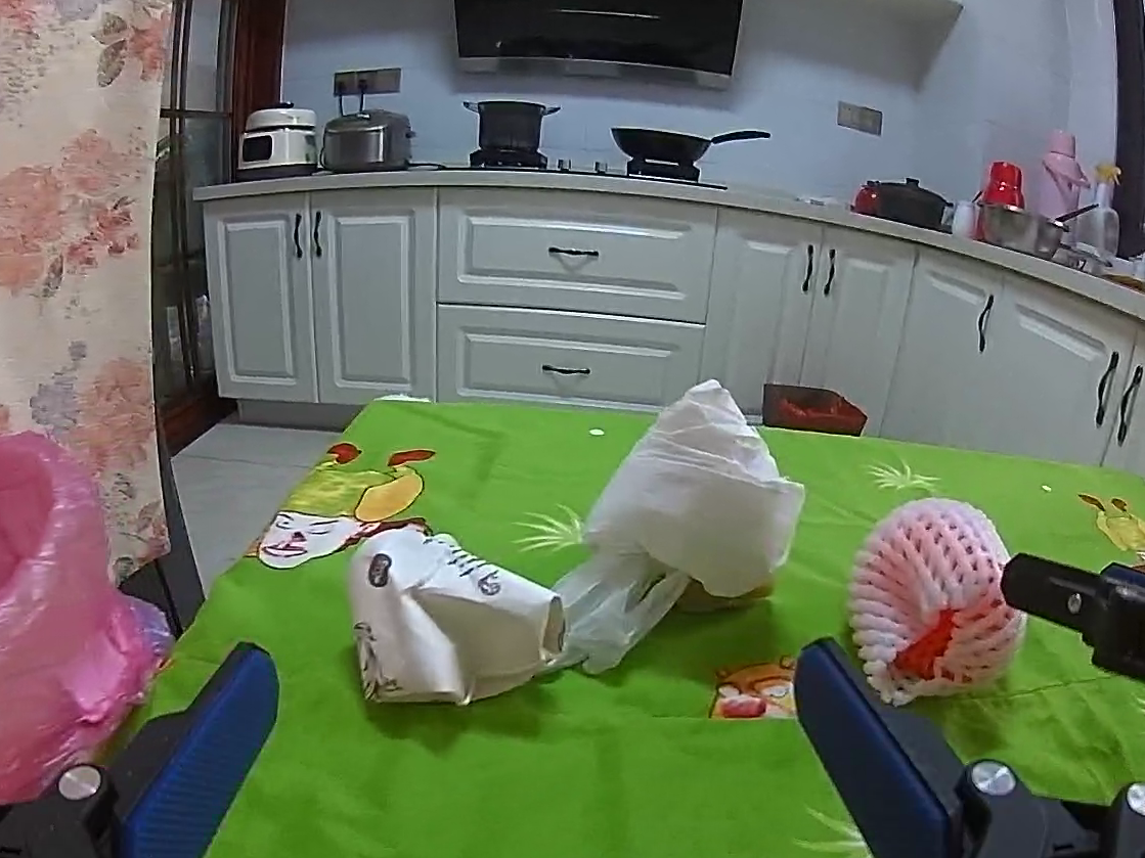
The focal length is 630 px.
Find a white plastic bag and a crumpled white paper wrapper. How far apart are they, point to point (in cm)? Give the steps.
White plastic bag: pixel (694, 506), depth ≈ 23.1 cm
Crumpled white paper wrapper: pixel (448, 624), depth ≈ 21.3 cm
Difference in the image plane ≈ 9.8 cm
Depth difference = 23.1 - 21.3 = 1.8 cm
Total distance = √(difference in the image plane² + depth difference²) = √(9.8² + 1.8²) = 10.0 cm
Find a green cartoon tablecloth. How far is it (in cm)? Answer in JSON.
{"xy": [540, 782], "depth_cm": 19.4}
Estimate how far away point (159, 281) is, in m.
1.740
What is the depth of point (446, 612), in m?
0.213
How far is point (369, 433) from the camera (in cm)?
43.9
